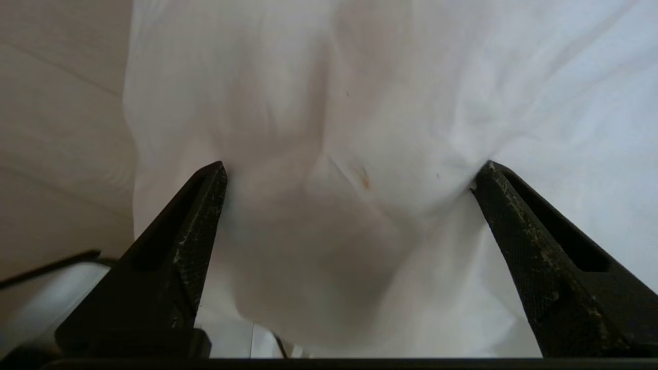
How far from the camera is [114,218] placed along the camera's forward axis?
623 millimetres

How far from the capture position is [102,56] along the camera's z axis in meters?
0.624

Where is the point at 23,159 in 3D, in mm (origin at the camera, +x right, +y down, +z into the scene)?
(-531, -49, 574)

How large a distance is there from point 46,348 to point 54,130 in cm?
39.9

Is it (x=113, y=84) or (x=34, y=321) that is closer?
(x=34, y=321)

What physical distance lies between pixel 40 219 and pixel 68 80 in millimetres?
256

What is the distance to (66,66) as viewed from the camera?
60.5cm

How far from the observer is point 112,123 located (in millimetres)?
615

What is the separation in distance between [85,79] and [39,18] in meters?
0.131

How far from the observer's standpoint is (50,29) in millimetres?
604

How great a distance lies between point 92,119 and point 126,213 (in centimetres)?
18.2

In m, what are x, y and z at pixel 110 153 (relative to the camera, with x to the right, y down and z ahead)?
(-0.405, -0.062, 0.610)

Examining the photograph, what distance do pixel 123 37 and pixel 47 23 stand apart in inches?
4.80

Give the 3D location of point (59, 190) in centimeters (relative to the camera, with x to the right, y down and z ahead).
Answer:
(-48.0, 0.7, 58.8)

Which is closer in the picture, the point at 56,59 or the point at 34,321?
the point at 34,321

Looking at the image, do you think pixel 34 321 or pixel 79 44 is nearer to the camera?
pixel 34 321

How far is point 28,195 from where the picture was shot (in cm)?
57.4

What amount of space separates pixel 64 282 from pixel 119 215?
0.281 meters

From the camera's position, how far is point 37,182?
577 millimetres

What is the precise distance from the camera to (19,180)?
0.571 m

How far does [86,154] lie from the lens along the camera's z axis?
600mm
